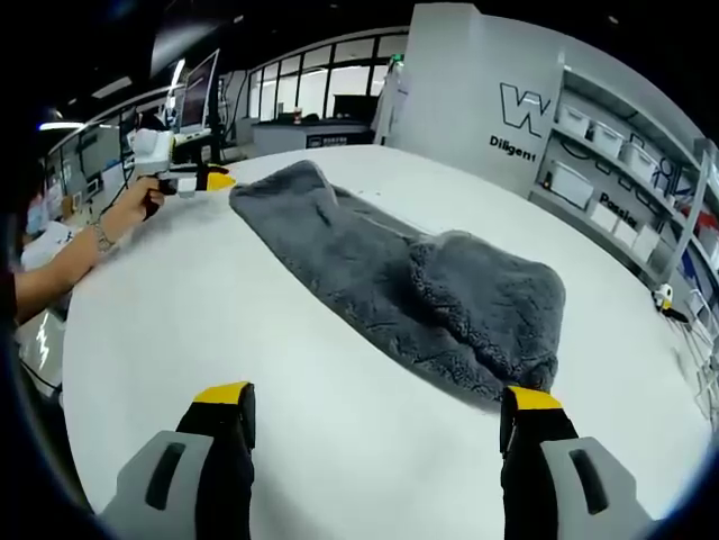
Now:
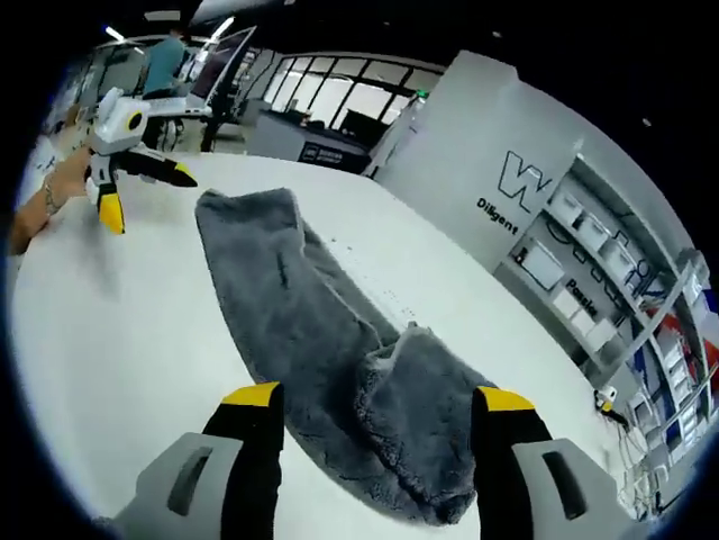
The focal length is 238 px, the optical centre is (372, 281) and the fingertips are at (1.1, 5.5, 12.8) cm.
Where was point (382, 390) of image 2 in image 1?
[434, 265]
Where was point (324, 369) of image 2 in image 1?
[381, 272]
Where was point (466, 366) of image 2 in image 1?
[513, 255]
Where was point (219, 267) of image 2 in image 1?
[265, 229]
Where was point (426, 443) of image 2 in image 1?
[492, 311]
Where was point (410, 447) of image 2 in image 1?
[477, 314]
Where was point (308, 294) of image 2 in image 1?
[350, 226]
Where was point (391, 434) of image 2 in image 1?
[454, 302]
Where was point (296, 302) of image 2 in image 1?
[341, 232]
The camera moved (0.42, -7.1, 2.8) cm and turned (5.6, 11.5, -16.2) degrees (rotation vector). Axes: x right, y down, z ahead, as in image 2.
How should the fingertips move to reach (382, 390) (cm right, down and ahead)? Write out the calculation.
Same point in image 1: (434, 265)
Lens distortion: too large to triangulate
Depth ≈ 17.2 cm
Right of the camera ≈ 0.8 cm
Down from the camera ≈ 8.6 cm
Offset = (right, down, depth) − fingertips = (0.8, 8.6, 17.2) − (1.1, 5.5, 12.8) = (-0.3, 3.1, 4.4) cm
Between the fingers? no
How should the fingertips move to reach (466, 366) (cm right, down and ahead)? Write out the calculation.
Same point in image 1: (513, 255)
Lens distortion: too large to triangulate
Depth ≈ 27.1 cm
Right of the camera ≈ 11.9 cm
Down from the camera ≈ 10.7 cm
Offset = (right, down, depth) − fingertips = (11.9, 10.7, 27.1) − (1.1, 5.5, 12.8) = (10.8, 5.2, 14.3) cm
Between the fingers? no
